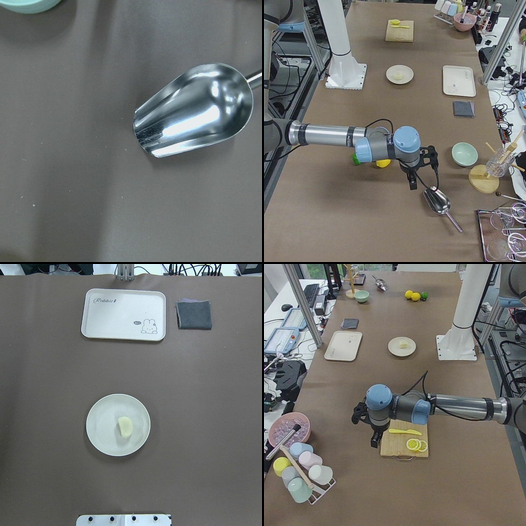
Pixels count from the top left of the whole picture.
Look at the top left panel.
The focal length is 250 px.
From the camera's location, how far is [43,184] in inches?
13.35

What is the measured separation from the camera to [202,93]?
1.073 ft

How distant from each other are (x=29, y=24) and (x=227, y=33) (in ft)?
0.943

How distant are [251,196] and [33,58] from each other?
0.357 m

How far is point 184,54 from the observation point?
0.362 m

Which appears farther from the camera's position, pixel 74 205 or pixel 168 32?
pixel 168 32

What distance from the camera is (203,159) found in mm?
348

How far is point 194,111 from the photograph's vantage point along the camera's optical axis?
32.9 cm

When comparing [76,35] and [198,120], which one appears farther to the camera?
[76,35]

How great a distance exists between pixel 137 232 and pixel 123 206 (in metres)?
0.039

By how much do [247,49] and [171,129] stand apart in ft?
0.538

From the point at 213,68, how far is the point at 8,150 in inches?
11.60

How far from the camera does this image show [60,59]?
1.172 feet

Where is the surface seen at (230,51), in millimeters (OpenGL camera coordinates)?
(142, 114, -364)

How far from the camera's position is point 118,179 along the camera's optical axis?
0.342 meters

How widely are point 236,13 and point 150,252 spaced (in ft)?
1.171

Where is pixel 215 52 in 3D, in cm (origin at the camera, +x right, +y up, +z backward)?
(12.0, 11.3, -36.4)

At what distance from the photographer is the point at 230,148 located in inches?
13.81

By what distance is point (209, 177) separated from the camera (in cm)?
34.6

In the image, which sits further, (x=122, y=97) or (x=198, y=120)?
(x=122, y=97)

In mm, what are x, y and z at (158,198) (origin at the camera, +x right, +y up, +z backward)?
(37, -90, -341)
